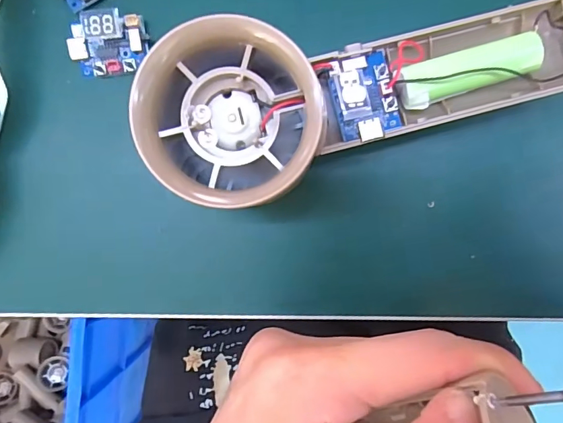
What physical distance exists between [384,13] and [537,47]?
7.6 cm

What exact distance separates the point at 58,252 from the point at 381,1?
0.182 m

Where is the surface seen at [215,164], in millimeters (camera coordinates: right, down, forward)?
(-21, -15, 145)

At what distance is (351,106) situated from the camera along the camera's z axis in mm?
150

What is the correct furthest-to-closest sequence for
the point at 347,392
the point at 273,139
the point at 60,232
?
the point at 60,232, the point at 273,139, the point at 347,392

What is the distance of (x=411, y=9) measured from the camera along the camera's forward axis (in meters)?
0.201

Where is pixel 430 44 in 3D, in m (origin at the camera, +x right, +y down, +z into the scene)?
(0.056, -0.062, 0.161)

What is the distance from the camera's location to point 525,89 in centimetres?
15.9

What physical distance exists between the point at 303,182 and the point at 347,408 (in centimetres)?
9.9

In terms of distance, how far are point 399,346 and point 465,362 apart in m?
0.019

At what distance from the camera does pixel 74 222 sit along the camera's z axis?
0.201 metres

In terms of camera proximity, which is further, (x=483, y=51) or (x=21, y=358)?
(x=21, y=358)

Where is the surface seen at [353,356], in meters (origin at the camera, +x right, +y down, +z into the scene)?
(0.021, 0.042, 0.126)

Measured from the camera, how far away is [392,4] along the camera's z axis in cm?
20.2

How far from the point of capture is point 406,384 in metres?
0.123

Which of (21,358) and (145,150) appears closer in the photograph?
(145,150)

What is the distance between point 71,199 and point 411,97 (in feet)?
0.484

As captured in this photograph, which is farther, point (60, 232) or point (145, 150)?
point (60, 232)

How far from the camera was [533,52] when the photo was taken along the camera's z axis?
0.151 meters

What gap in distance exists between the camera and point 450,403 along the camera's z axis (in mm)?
118

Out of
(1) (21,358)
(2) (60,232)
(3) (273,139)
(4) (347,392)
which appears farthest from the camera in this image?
(1) (21,358)

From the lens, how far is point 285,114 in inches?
5.69

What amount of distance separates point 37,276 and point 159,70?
0.372 ft
